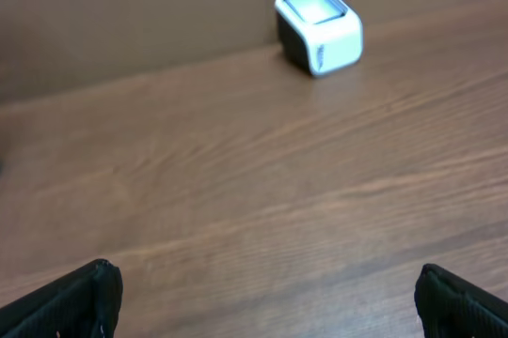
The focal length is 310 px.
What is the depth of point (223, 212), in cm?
27.5
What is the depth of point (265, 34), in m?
0.546
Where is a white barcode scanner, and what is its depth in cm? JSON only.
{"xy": [321, 27], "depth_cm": 41.2}
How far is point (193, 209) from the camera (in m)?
0.282
